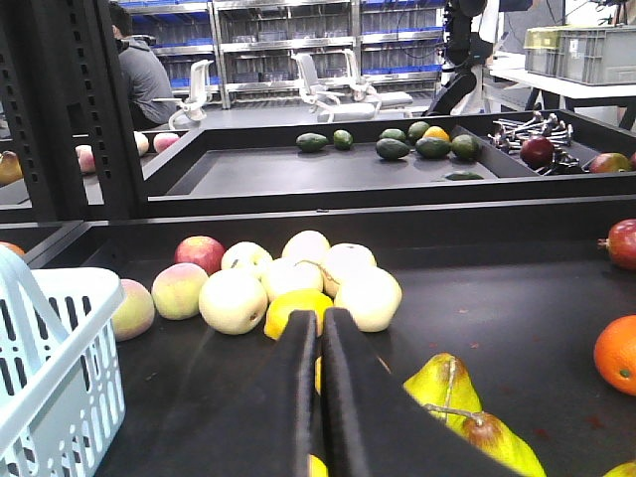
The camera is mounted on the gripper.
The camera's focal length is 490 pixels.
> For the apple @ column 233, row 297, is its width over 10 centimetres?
No.
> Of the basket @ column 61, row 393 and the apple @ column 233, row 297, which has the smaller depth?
The basket.
